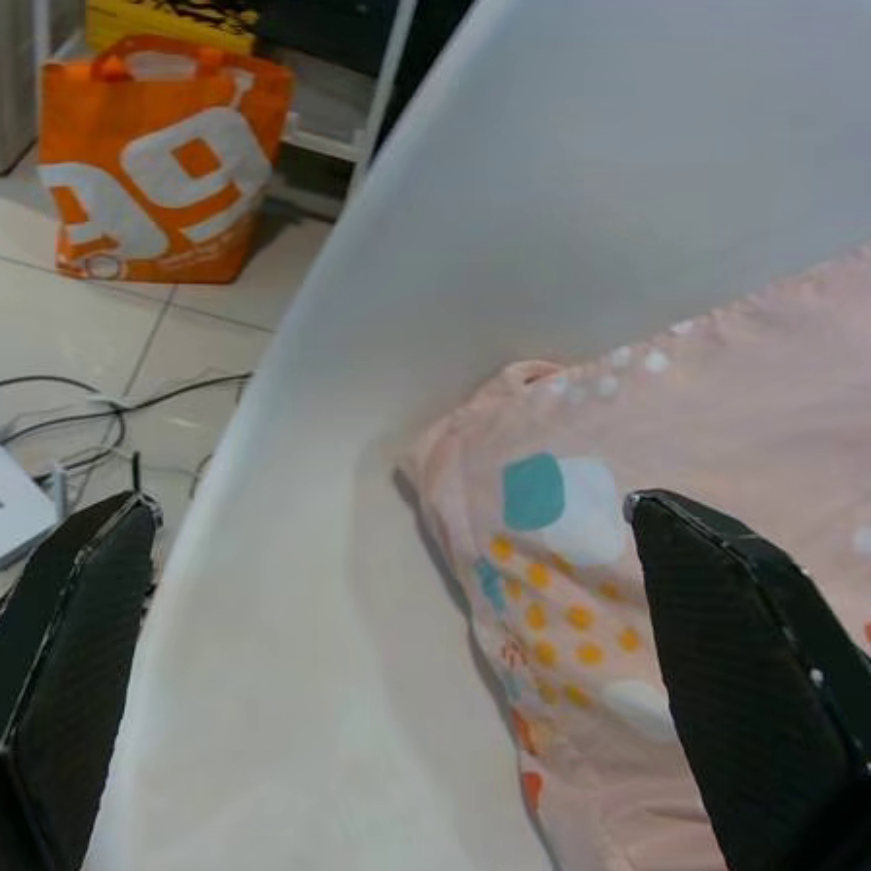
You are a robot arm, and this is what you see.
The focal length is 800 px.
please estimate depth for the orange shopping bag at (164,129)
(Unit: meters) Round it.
1.09 meters
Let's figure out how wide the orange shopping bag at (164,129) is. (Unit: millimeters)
326 millimeters
